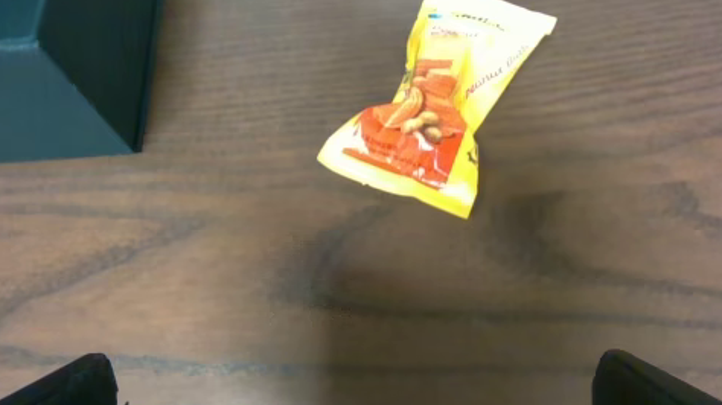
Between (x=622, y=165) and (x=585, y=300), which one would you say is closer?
(x=585, y=300)

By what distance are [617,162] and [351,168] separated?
12.4 cm

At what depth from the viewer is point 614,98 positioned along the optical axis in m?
0.242

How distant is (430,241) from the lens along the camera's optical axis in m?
0.214

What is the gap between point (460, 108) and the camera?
0.748 feet

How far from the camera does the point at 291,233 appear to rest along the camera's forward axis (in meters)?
0.217

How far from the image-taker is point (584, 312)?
201 millimetres

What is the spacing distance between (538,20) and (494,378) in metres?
0.167

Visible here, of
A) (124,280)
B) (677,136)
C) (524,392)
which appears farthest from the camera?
(677,136)

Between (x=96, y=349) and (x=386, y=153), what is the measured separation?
5.63 inches

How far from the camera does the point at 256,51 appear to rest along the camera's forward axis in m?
0.258

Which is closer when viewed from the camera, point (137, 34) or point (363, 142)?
point (363, 142)

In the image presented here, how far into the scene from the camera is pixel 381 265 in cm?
21.0

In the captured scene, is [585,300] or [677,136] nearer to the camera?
[585,300]

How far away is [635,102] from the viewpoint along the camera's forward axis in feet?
0.789

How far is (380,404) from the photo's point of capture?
7.41 inches

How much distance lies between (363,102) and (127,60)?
0.113 meters

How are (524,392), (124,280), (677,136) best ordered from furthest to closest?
(677,136), (124,280), (524,392)

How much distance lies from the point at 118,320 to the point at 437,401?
0.134 metres

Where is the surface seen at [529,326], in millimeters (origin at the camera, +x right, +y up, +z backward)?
(67, -50, -199)

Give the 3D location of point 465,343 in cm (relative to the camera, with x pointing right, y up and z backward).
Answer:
(4.1, -5.6, -19.7)

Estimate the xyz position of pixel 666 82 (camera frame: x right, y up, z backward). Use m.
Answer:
(0.149, 0.058, -0.245)

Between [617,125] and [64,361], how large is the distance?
0.265 metres
